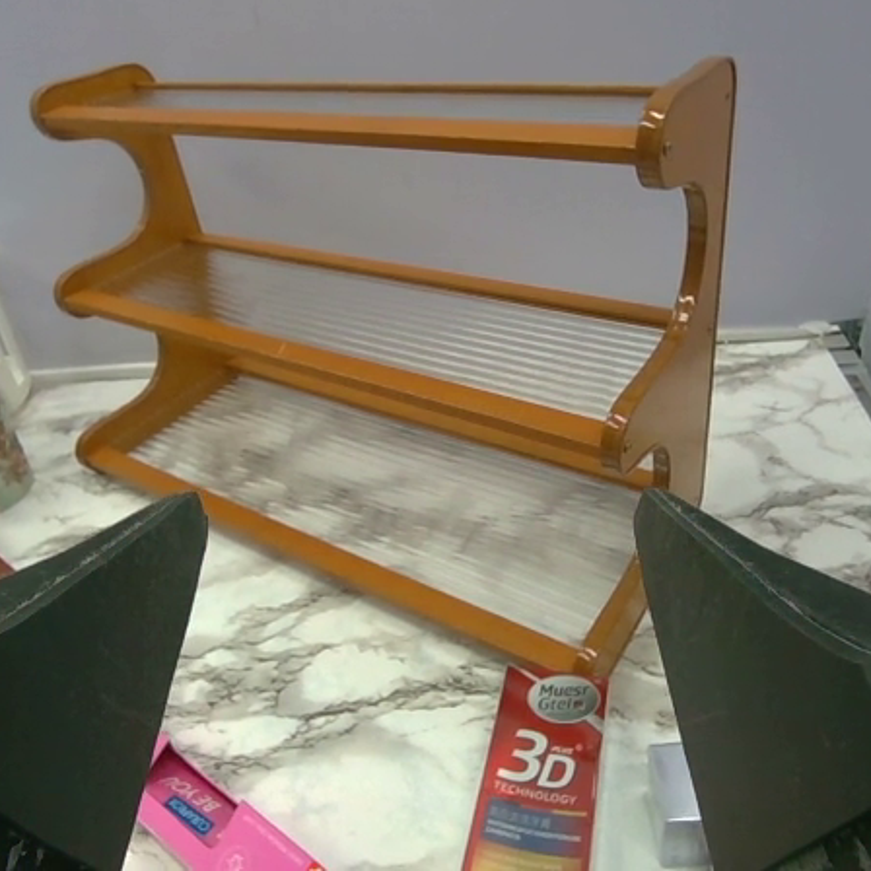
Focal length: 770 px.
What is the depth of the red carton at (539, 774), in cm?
36.8
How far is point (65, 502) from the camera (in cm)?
65.6
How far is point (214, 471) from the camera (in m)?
0.66
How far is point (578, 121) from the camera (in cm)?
36.0
